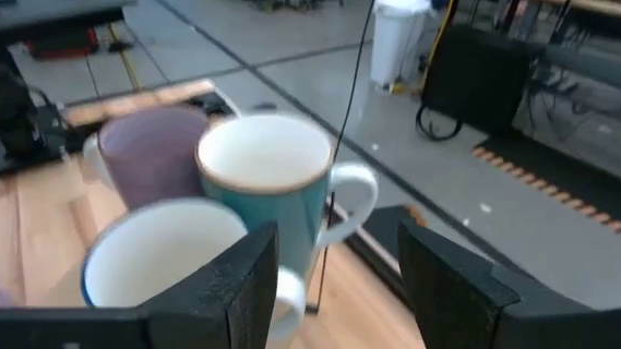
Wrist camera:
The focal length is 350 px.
[request] I want to know how far the white mug located at column 158, row 260 is from the camera. Round it. Answer in a sentence.
[reply] Relative to the camera, the white mug located at column 158, row 260 sits at a depth of 19 centimetres.
[request] Does the camera see point column 414, row 65 from a shorter distance than point column 188, row 93? Answer yes or no.
[reply] no
[request] am i right that point column 189, row 226 is further from camera than point column 344, row 262
Answer yes or no.
[reply] no
[request] Tell me the distance from the viewpoint to point column 55, row 57. Round it. Answer in a sentence.
[reply] The depth of point column 55, row 57 is 305 centimetres.
[request] Measure the straight-line distance from the white mug located at column 158, row 260 to point column 55, row 57. Round it. Answer in a sentence.
[reply] In the real scene, the white mug located at column 158, row 260 and point column 55, row 57 are separated by 373 centimetres, point to point.
[request] distance camera point column 23, row 205
Round it. Answer in a sentence.
[reply] Along the camera's viewing axis, point column 23, row 205 is 55 centimetres out.
[request] Report the depth value at point column 184, row 227. Round it. Answer in a sentence.
[reply] The camera sees point column 184, row 227 at a depth of 21 centimetres.
